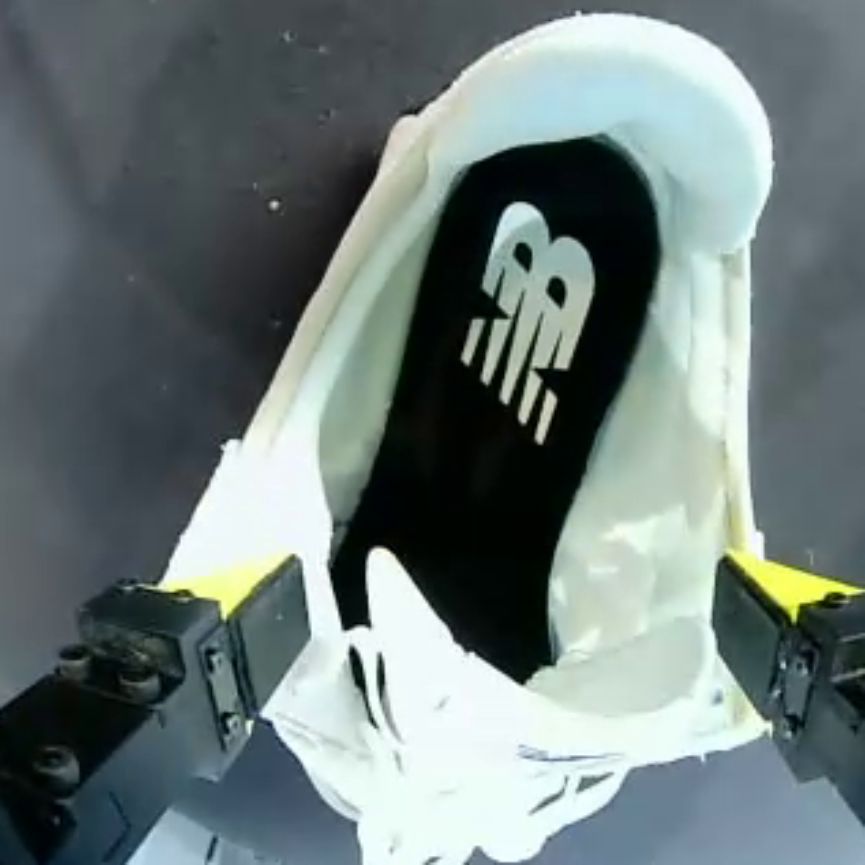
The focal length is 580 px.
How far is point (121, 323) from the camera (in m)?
0.174
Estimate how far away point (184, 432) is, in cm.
18.3
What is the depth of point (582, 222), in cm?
14.2
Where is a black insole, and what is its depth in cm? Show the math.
Location: (541, 266)
Endpoints: (401, 367), (601, 423)
Size in pixels = √((601 − 401)² + (423 − 367)²) = 208 px
Physical size ≈ 5.6 cm
Depth = focal length × physical size / size in pixels = 580 × 5.6 / 208 = 15.6 cm
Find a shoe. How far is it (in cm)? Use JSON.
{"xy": [492, 446], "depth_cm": 15.6}
